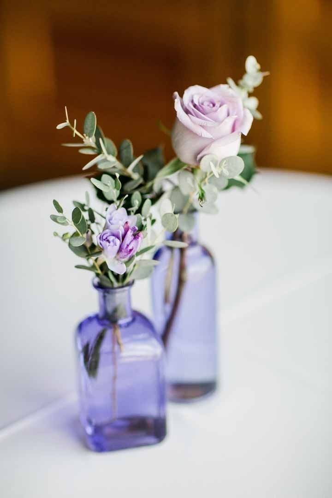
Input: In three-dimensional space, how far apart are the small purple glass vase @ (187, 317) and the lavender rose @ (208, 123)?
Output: 8.6 inches
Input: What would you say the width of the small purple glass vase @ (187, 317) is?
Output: 2.1 inches
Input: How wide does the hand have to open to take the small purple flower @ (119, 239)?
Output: 1.2 inches
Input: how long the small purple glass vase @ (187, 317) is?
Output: 6.4 inches
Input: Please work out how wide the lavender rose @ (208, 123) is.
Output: 2.3 inches
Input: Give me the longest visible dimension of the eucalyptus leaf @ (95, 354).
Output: 1.5 inches
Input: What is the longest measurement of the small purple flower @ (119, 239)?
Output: 1.8 inches
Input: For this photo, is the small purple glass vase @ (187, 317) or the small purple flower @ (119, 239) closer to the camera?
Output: the small purple flower
